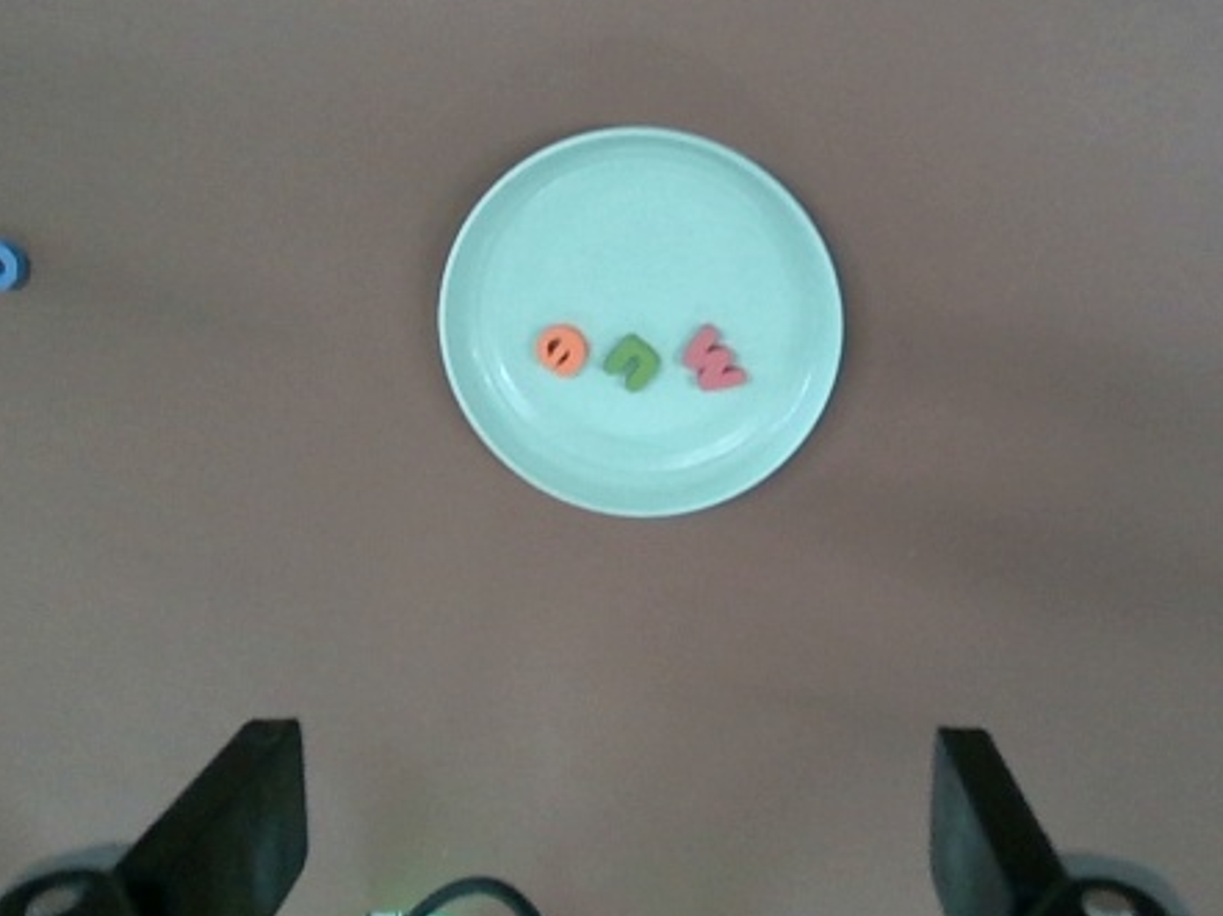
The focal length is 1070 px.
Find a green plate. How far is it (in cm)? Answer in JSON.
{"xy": [640, 222], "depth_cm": 53.1}
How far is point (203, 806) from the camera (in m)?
0.12
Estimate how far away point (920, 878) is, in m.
0.65
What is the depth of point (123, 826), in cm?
66.3
